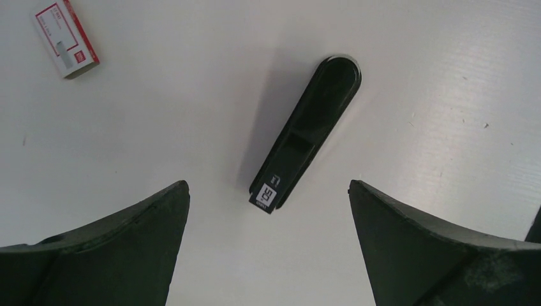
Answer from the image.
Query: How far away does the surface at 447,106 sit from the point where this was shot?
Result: Its depth is about 24.3 cm.
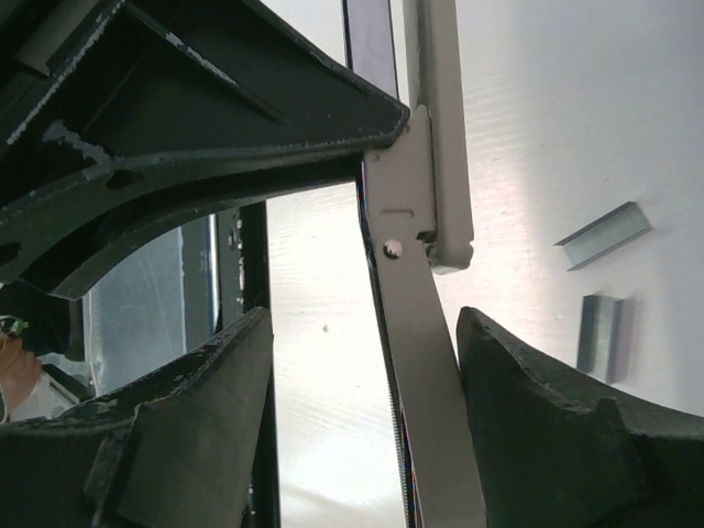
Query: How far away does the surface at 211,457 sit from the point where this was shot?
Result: Its depth is about 9.1 cm.
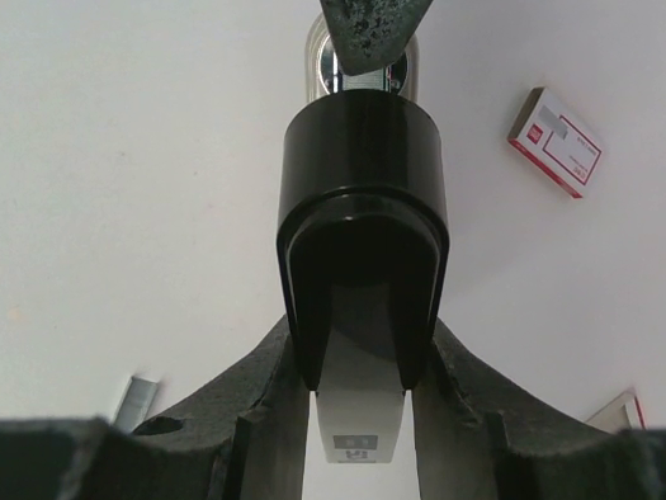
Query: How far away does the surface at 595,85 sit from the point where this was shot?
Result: Its depth is about 35.9 cm.
